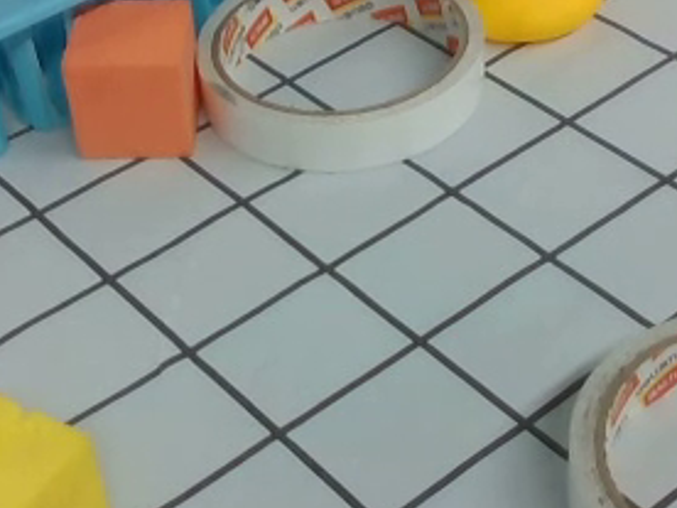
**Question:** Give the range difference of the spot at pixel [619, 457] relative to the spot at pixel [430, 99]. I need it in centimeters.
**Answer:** -9.0

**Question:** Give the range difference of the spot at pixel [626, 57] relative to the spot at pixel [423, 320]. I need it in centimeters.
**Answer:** 8.5

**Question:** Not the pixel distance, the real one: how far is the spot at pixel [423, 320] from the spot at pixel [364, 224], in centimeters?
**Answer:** 4.4

